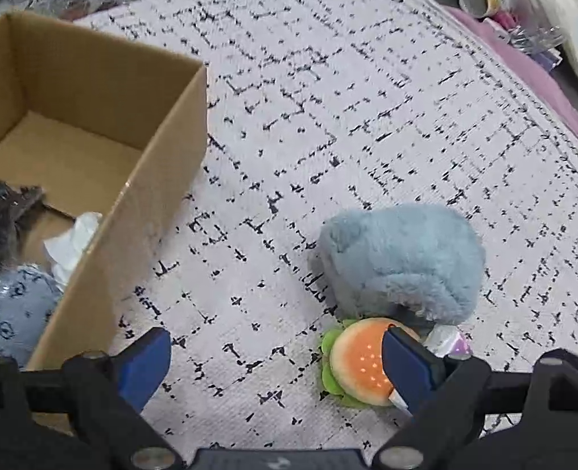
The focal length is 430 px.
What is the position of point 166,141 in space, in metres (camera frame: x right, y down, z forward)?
(-0.056, -0.043, 0.185)

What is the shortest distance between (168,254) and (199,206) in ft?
0.133

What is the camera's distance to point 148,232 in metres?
0.207

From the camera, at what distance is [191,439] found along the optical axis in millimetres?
201

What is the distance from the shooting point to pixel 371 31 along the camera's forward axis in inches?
16.30

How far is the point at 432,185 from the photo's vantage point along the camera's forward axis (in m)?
0.333

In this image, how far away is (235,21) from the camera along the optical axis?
0.369 meters

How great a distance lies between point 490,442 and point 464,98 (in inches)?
16.20

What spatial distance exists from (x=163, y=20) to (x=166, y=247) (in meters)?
0.229

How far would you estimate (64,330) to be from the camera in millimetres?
136

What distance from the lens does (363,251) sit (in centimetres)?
21.9

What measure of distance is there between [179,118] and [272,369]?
143 mm

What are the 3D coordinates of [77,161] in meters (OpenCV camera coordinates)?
(-0.143, -0.050, 0.258)

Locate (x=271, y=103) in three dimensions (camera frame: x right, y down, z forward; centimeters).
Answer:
(-1.4, -10.5, 33.0)

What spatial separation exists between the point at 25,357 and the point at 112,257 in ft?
0.269

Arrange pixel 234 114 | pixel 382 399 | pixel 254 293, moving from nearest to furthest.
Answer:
pixel 382 399
pixel 254 293
pixel 234 114

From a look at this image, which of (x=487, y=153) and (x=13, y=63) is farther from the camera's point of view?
(x=487, y=153)

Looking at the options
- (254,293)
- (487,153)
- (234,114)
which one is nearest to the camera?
(254,293)

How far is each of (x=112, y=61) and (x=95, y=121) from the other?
5.9 centimetres

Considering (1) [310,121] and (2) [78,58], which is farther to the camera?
(1) [310,121]

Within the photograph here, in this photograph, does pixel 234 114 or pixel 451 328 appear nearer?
pixel 451 328

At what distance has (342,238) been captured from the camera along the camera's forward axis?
0.230 metres

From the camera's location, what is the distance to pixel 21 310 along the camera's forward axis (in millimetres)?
189
